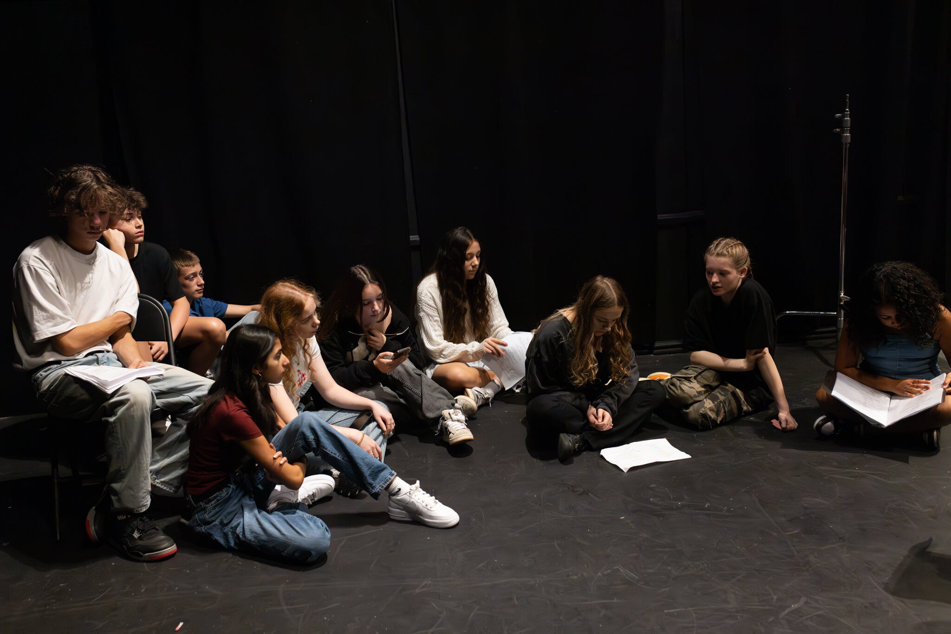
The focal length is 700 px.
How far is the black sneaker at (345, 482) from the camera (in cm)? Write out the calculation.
Opposite edges: (330, 469), (365, 497)
Physical span parallel to the image plane: about 18.4 cm
Apparent span = sqrt((365 - 330)^2 + (497 - 469)^2) = 45 px
Distance from the camera = focal length * physical span / apparent span = 700 * 18.4 / 45 = 286.2 cm
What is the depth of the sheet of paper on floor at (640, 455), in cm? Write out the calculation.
Opposite edges: (601, 451), (690, 456)
Physical span parallel to the image plane: about 38.5 cm
Apparent span = sqrt((690 - 601)^2 + (456 - 451)^2) = 89 px
Distance from the camera = focal length * physical span / apparent span = 700 * 38.5 / 89 = 302.8 cm
